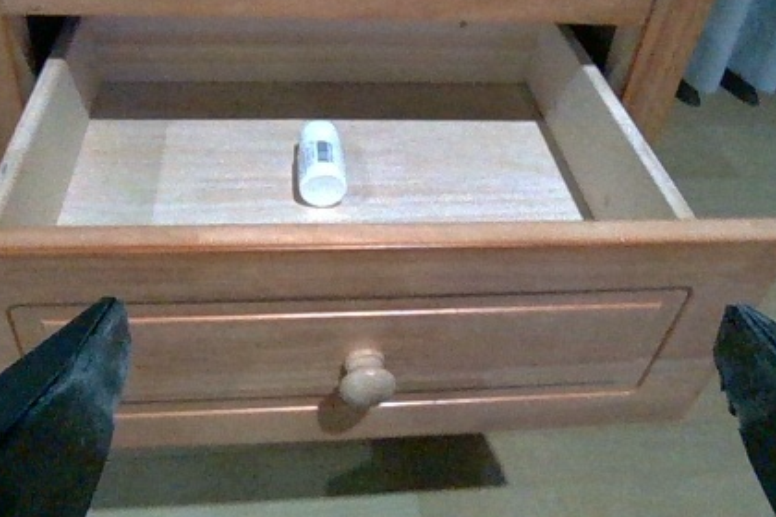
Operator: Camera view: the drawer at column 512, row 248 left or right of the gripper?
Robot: right
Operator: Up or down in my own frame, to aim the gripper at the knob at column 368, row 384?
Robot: down
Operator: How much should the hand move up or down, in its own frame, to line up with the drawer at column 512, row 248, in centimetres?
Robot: 10.4 centimetres down
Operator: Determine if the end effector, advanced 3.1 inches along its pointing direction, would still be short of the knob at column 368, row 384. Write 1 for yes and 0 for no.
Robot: 1
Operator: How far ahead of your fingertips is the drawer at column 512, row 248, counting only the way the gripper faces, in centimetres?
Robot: 16.4 centimetres
